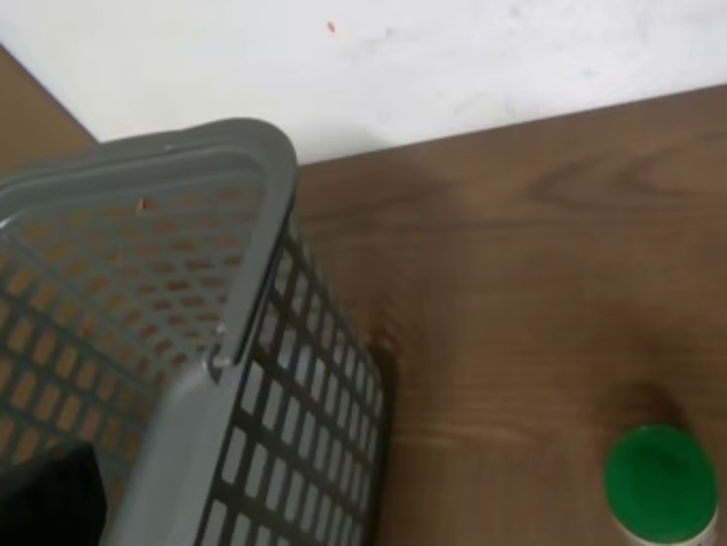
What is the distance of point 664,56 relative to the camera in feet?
2.059

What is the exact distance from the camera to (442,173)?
0.728 metres

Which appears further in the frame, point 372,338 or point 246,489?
point 372,338

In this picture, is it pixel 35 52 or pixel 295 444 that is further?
pixel 35 52

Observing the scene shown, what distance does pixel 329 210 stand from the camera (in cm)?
76.9

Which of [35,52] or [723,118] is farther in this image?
[35,52]

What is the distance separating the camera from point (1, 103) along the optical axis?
0.736 m

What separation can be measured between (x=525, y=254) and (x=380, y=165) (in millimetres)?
221

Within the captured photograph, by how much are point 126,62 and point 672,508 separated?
0.661m

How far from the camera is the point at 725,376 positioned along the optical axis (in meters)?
0.497

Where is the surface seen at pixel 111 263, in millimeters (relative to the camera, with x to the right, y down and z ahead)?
(-198, -8, 568)

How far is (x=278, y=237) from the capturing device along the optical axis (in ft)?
1.207

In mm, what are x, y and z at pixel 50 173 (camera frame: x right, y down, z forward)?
(-215, -69, 493)

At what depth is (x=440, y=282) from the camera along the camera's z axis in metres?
0.653

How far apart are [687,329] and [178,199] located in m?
0.396

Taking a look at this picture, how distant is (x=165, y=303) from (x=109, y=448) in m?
0.134

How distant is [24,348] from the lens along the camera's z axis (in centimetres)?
55.1

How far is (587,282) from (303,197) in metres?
0.349

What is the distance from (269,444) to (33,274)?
282mm

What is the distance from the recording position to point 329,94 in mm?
738

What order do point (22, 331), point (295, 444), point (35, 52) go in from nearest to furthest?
point (295, 444) → point (22, 331) → point (35, 52)

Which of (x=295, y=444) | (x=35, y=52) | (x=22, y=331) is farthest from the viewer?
(x=35, y=52)

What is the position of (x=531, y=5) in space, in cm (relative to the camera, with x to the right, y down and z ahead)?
(15.4, -24.4, 60.7)
